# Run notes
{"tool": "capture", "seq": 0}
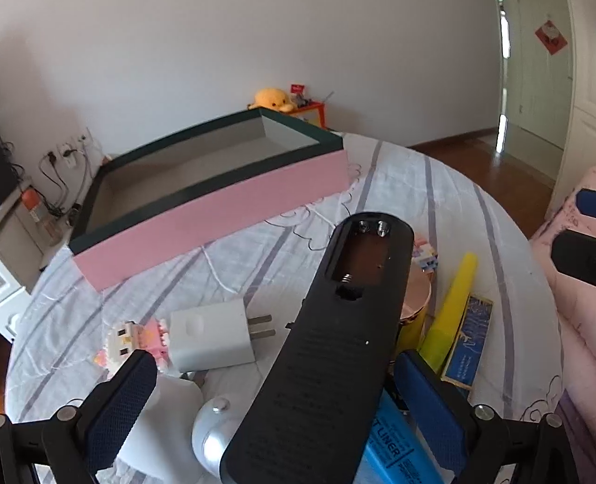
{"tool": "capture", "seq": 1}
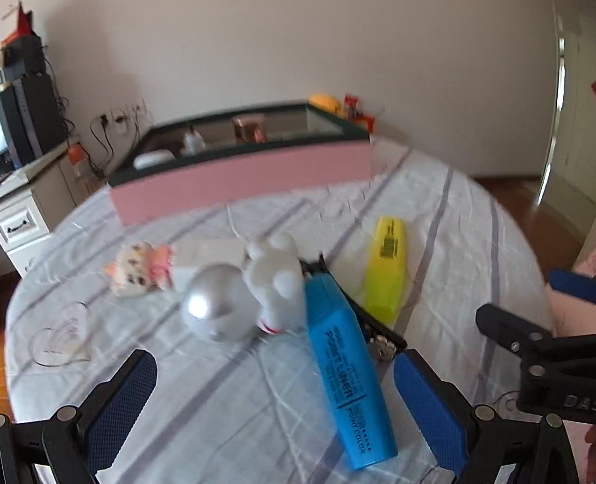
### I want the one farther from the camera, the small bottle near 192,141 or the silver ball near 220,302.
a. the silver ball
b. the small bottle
b.

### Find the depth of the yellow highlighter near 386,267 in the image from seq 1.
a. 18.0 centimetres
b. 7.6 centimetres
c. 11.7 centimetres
a.

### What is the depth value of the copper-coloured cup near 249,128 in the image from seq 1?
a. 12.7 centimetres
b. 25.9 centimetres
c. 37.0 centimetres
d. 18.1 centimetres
c.

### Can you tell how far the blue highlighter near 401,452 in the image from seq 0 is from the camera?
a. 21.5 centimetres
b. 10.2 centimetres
b.

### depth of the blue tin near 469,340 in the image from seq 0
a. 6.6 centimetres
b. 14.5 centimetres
b.

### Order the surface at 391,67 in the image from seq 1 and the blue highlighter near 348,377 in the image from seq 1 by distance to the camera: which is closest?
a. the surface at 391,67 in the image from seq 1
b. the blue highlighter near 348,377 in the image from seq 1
b.

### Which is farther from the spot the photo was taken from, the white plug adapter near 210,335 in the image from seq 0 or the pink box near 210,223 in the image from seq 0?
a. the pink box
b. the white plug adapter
a.

